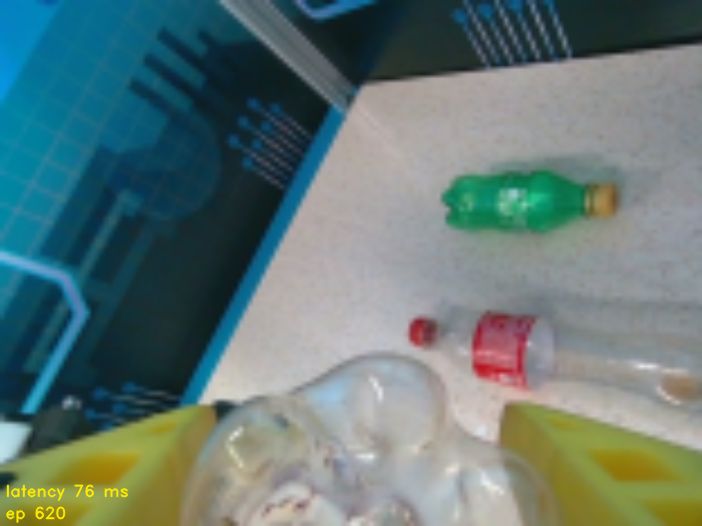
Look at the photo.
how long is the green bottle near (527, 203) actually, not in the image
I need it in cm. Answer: 15.6
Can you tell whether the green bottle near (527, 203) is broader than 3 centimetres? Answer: Yes.
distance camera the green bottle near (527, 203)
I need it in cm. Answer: 39.0
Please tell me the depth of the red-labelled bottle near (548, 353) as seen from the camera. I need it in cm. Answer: 37.4
